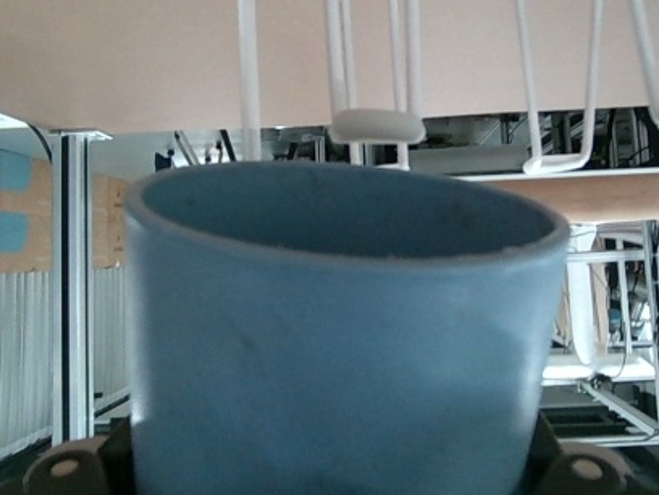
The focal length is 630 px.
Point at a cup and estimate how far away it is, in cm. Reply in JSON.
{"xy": [341, 322], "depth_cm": 7.6}
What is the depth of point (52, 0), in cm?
43.1
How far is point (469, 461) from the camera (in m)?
0.087
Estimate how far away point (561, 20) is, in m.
0.517
